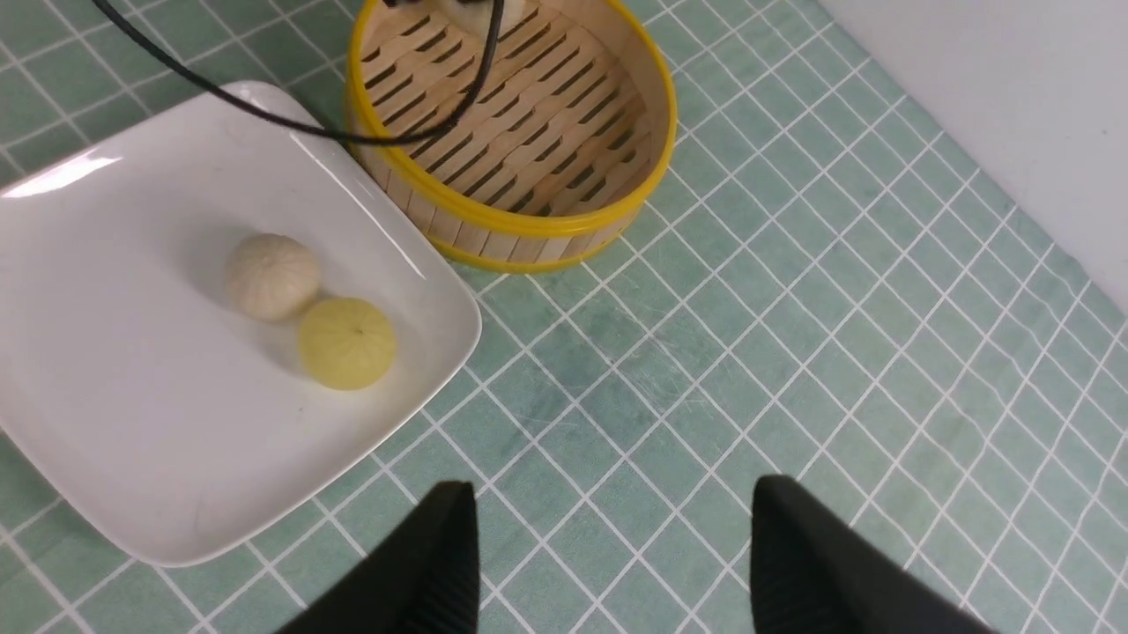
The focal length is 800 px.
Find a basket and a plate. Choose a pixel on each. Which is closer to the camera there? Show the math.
Basket: pixel (523, 190), depth ≈ 55.0 cm
Plate: pixel (170, 416), depth ≈ 44.3 cm
Comparison: 44.3 < 55.0
Answer: plate
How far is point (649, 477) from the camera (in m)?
0.53
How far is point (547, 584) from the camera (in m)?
0.48
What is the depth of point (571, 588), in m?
0.48
